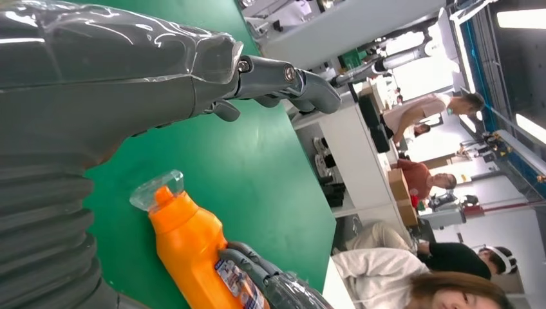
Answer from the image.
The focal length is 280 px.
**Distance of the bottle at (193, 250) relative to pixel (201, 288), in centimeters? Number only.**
4.5

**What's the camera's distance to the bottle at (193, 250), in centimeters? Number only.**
31.5

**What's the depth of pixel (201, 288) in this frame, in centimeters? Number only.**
31.5

